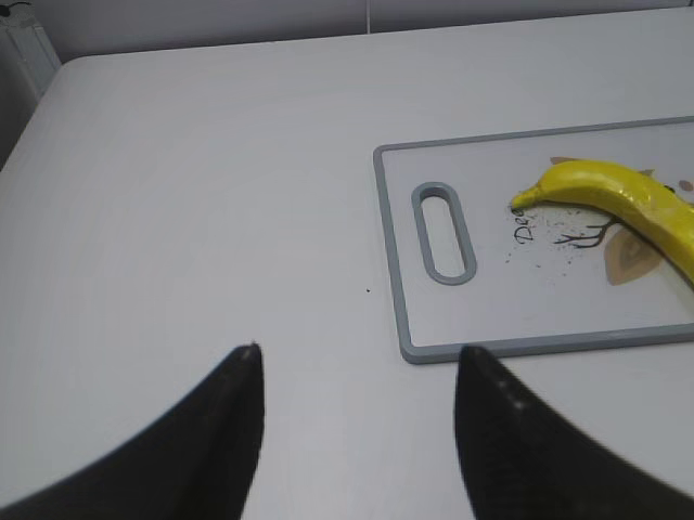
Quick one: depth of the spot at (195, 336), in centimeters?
40.4 centimeters
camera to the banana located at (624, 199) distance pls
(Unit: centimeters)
41.7 centimeters
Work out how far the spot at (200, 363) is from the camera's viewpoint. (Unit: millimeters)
389 millimeters
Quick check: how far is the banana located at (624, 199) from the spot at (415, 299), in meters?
0.181 meters
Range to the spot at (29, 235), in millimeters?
490 millimeters
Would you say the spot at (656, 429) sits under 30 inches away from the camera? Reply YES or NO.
YES
